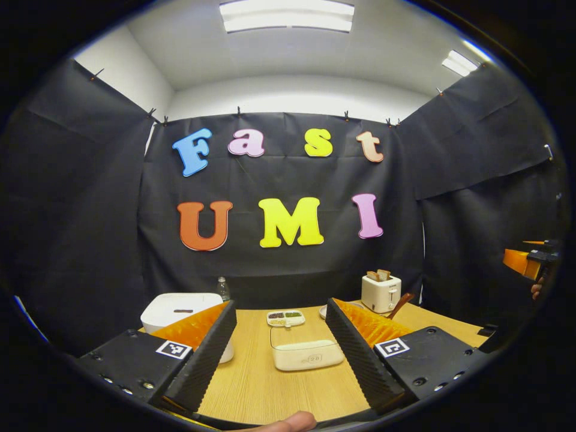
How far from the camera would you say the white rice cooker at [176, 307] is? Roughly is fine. 0.43 m
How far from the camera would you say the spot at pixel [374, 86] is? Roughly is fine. 1.72 m
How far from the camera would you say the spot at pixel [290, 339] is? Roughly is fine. 0.54 m
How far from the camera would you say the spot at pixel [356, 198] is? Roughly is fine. 1.11 m
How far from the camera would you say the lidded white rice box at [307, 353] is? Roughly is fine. 0.41 m
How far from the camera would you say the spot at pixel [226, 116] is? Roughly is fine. 1.12 m
